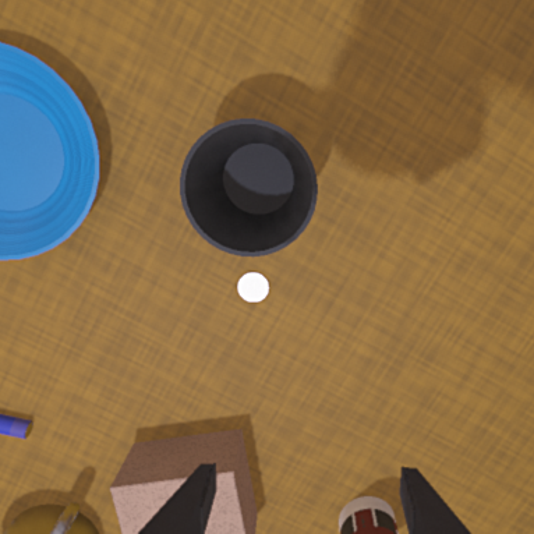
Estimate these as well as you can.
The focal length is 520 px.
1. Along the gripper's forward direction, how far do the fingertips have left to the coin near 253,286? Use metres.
About 0.23 metres.
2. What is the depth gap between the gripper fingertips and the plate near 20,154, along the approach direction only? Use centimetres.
About 22 centimetres.
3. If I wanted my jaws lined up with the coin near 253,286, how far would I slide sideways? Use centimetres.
Left 5 centimetres.
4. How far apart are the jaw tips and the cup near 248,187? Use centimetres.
About 24 centimetres.
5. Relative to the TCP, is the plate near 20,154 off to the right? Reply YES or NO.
NO.
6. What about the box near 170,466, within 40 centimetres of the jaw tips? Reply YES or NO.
YES.
